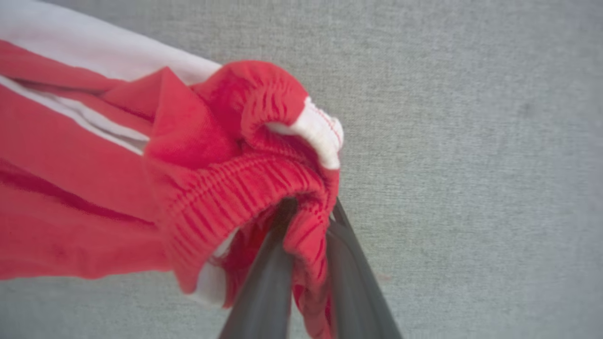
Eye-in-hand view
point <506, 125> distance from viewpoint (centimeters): 11.7
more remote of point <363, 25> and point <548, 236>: point <548, 236>
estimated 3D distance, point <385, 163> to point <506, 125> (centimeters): 6.7
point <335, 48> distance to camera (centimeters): 10.8
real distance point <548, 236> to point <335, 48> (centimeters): 16.1
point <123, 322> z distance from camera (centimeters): 13.1
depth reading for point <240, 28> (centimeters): 10.5
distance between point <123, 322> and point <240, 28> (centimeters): 17.4
